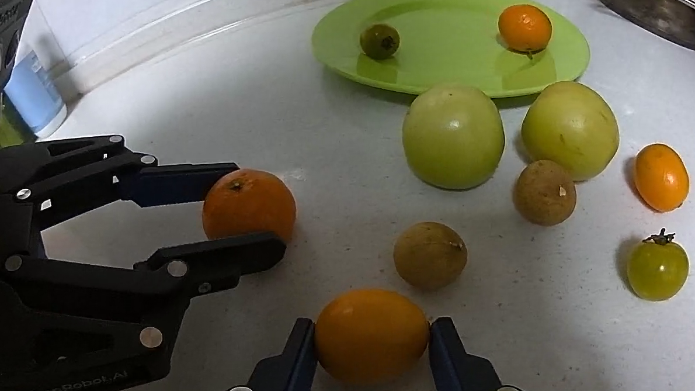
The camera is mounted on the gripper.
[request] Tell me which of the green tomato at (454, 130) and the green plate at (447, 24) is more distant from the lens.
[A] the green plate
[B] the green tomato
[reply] A
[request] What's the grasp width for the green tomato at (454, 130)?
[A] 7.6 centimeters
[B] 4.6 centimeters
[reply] B
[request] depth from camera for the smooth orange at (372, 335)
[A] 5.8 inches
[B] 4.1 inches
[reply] B
